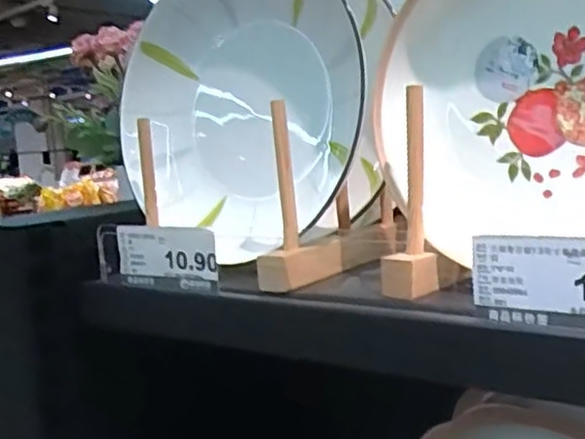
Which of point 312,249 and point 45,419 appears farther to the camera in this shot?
point 45,419

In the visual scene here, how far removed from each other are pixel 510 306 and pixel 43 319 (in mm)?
315

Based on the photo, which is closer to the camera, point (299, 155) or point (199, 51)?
point (299, 155)

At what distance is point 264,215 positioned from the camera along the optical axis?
459 mm

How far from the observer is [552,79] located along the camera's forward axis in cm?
33.7

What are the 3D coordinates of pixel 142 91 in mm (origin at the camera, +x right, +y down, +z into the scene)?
(-110, -94, 487)

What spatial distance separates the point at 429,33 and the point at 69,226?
27.5 cm

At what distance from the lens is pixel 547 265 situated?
28.4cm

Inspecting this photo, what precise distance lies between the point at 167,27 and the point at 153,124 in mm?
74

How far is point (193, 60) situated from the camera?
483 mm

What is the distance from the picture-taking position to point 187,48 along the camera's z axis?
1.581 feet

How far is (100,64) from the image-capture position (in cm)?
75.6

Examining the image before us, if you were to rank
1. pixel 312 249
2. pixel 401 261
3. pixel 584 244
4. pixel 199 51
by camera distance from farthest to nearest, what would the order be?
pixel 199 51 → pixel 312 249 → pixel 401 261 → pixel 584 244

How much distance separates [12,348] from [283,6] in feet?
0.995

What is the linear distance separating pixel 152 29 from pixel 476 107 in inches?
9.74

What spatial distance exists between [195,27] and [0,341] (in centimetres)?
26.4

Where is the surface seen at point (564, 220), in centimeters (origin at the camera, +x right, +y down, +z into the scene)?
(13.7, 0.0, 33.5)

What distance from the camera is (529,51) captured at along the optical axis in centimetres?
34.5

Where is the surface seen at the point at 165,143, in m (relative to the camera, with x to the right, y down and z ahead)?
(-0.091, -0.054, 0.473)

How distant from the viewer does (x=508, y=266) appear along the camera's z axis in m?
0.295

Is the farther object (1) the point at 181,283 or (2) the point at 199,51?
(2) the point at 199,51

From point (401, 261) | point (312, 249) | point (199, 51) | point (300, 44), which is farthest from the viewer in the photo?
point (199, 51)

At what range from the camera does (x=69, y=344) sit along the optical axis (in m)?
0.468
